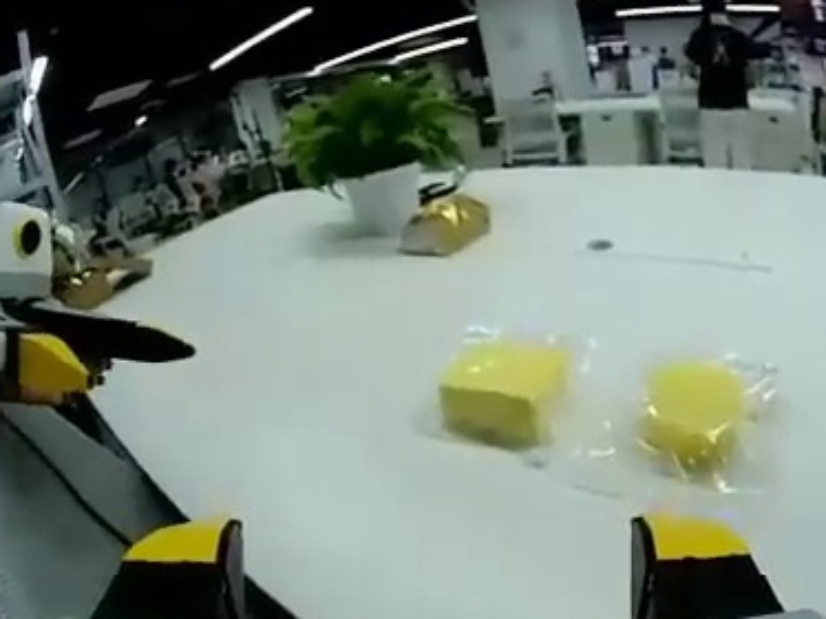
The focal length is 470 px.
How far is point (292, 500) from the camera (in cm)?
33.4
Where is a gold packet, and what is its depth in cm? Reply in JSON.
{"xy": [447, 224], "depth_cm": 73.8}
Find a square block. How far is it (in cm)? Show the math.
Location: (504, 390)
Edge pixels: (439, 383), (558, 400)
Size in pixels = √((558 − 439)² + (400 − 383)²) = 120 px
Real size ≈ 9.3 cm
Depth = focal length × real size / size in pixels = 470 × 9.3 / 120 = 36.4 cm
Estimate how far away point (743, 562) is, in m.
0.07
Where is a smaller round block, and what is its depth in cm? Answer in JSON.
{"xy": [694, 410], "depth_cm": 27.7}
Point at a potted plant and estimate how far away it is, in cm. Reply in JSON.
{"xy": [374, 133], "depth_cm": 77.8}
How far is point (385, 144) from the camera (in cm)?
83.6
